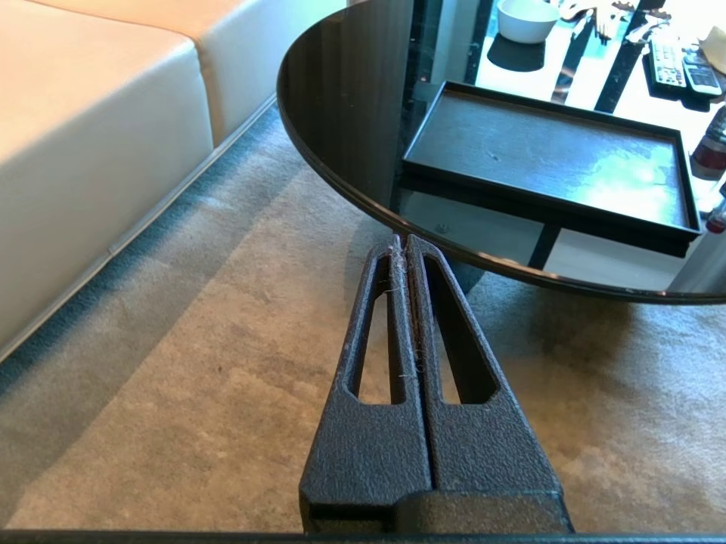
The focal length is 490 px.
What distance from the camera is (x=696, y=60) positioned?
0.904 meters

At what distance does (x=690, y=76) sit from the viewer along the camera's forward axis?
33.45 inches

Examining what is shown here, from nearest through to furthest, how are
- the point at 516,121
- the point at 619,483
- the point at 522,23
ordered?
the point at 516,121
the point at 619,483
the point at 522,23

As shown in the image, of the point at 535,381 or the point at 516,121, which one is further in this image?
the point at 535,381

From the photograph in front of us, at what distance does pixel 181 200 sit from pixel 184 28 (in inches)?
16.71

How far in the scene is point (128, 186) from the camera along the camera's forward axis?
91.4 cm

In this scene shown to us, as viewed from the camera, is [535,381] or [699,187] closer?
[699,187]

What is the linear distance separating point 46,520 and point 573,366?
921mm

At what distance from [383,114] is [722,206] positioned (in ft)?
1.525

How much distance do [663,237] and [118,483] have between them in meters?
0.834

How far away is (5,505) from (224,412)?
1.112 feet

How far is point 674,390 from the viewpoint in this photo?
3.053 feet

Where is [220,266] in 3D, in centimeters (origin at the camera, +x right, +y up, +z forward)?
(-32.1, 1.2, 111.0)

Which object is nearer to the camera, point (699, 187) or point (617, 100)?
point (699, 187)

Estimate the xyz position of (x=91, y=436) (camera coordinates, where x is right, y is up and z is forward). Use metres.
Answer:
(-0.450, -0.273, 0.806)

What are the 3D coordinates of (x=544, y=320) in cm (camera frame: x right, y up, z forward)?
(38.0, -10.3, 103.5)

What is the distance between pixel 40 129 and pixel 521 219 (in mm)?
674

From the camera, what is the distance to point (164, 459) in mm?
785

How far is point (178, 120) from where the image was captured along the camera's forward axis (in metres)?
1.002

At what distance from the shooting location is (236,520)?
71.4cm

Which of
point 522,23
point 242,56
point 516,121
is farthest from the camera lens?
point 242,56

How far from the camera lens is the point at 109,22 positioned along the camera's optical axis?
39.09 inches

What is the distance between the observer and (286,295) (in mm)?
1052
